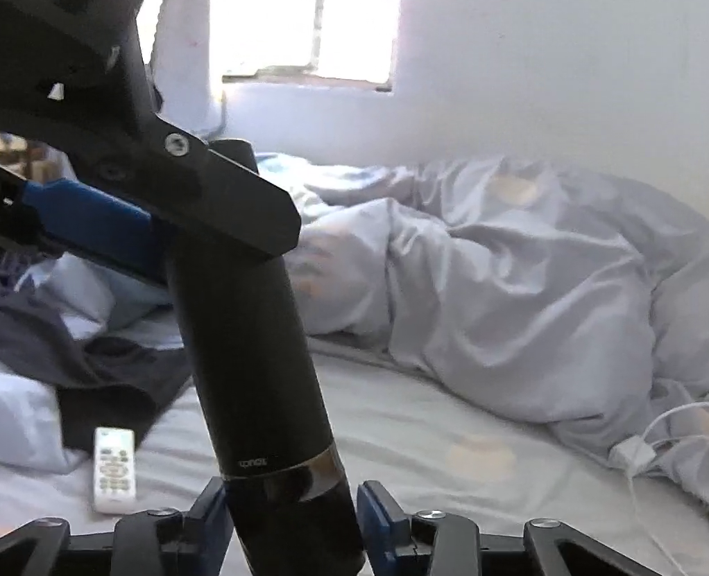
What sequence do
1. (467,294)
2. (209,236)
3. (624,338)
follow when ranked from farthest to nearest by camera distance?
(467,294) → (624,338) → (209,236)

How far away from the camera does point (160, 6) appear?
3.953ft

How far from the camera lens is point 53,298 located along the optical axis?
2.511ft

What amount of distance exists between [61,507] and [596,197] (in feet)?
3.290

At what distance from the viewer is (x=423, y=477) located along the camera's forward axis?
1.920 feet

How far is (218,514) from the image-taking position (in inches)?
3.91

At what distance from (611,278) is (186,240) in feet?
2.636

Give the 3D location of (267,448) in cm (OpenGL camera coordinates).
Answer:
(-1.9, -3.5, -10.9)

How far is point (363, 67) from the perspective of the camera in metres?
1.329

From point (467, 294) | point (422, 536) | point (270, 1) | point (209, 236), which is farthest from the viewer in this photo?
point (270, 1)

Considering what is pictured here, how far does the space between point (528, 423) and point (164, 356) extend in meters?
0.548

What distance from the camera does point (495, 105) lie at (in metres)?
1.192

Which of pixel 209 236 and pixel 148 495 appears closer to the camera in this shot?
pixel 209 236

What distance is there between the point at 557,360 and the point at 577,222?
0.946 ft

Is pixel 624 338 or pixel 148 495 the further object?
pixel 624 338

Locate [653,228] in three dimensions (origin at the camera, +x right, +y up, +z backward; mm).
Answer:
(580, 135, -896)

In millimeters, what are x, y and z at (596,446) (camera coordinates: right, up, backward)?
(353, -212, -669)

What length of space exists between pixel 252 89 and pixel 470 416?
103.5cm

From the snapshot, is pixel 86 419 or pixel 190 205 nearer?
pixel 190 205

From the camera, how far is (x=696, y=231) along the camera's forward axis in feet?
2.998

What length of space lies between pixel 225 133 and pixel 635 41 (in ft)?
3.616

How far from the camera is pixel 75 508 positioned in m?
0.444

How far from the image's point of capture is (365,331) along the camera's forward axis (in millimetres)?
861
